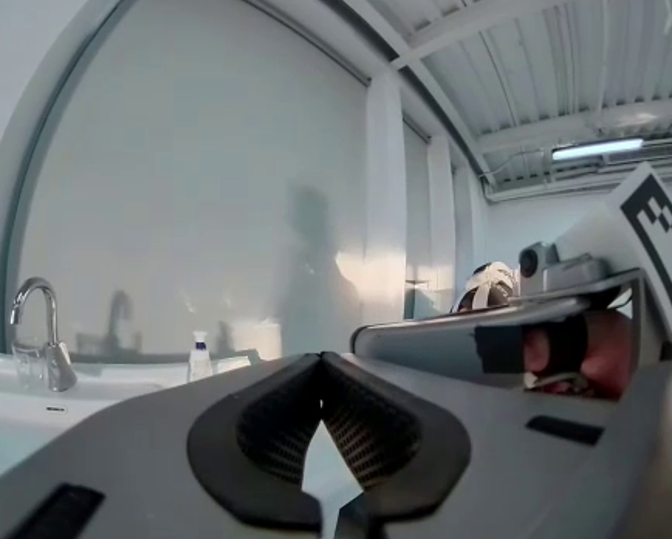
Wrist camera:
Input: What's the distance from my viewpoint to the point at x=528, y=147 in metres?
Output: 2.32 m
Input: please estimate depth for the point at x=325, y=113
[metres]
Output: 1.14 m
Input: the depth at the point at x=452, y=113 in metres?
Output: 1.85 m
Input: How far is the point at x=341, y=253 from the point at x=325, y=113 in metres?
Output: 0.79 m
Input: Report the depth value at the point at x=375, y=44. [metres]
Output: 1.21 m
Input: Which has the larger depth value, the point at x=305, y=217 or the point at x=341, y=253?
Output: The point at x=341, y=253
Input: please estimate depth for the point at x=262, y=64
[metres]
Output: 0.83 m
